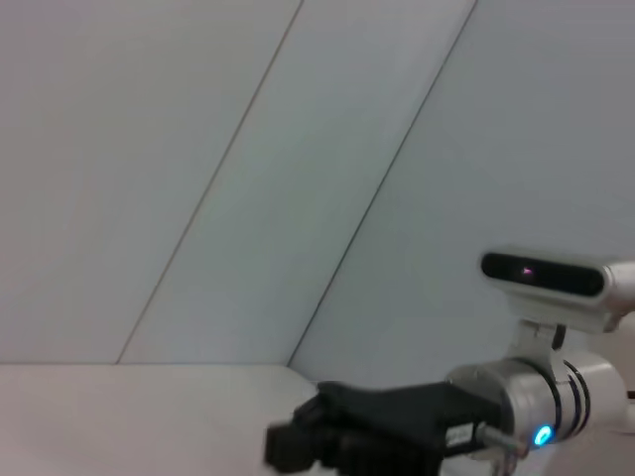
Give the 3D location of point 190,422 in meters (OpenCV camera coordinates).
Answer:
(-0.113, 0.173, 0.575)

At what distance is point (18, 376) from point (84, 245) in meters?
0.118

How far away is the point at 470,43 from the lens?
36.50 inches

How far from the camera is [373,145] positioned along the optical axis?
87.1cm

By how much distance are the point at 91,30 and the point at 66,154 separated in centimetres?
9.5

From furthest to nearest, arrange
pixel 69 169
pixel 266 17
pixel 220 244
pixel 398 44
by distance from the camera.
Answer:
pixel 398 44
pixel 220 244
pixel 266 17
pixel 69 169

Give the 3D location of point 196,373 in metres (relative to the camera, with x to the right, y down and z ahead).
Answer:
(-0.135, 0.157, 0.717)

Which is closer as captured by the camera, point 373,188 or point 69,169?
point 69,169

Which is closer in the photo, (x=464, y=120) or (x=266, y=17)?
(x=266, y=17)

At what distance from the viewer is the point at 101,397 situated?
53.5 centimetres

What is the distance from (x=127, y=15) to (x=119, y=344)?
1.047 ft

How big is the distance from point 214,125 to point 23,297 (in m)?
0.231

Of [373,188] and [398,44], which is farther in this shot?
[373,188]

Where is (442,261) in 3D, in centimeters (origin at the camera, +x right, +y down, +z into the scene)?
(19.4, 3.0, 89.4)

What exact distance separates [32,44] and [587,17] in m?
0.762

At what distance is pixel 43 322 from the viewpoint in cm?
52.0

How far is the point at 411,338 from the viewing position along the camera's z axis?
893 mm

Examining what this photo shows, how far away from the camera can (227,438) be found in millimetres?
581

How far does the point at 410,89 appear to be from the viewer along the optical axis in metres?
0.890

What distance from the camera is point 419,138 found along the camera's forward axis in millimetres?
936

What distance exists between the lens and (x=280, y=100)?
0.655 meters

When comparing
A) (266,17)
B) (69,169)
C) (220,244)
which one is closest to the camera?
(69,169)

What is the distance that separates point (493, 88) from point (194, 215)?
0.522 meters
